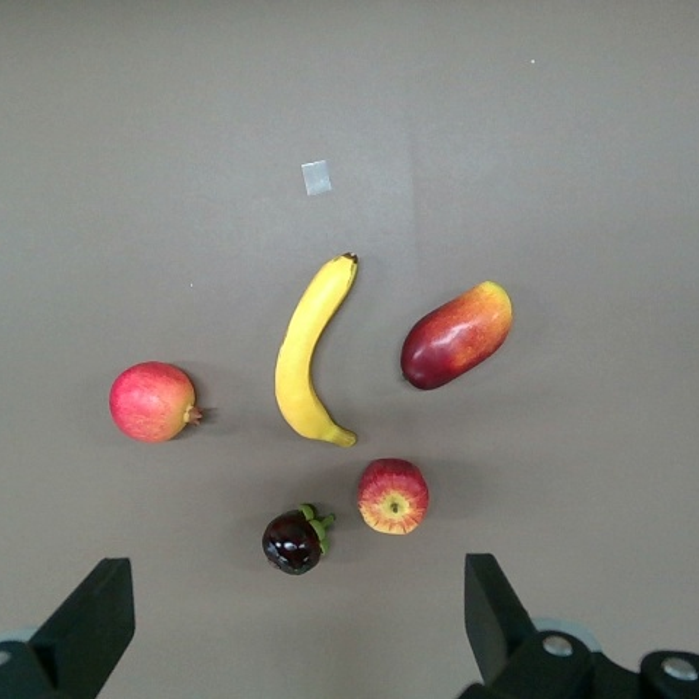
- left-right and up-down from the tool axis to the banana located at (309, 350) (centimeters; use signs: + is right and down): [-1.8, -3.4]
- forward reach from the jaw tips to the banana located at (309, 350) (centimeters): 38.3
